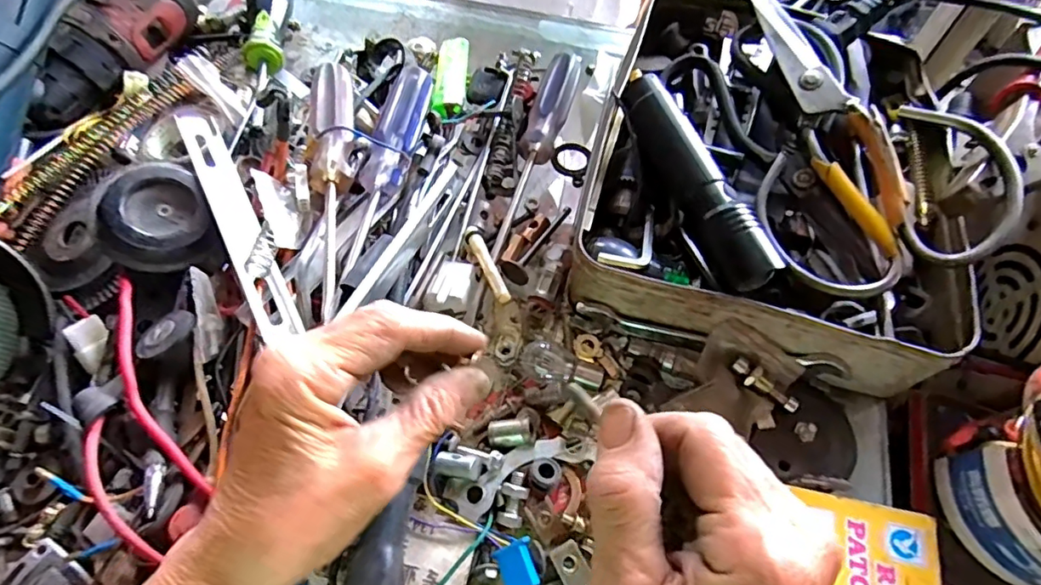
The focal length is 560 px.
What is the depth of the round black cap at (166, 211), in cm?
30.5
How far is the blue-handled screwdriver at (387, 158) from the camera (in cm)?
34.0
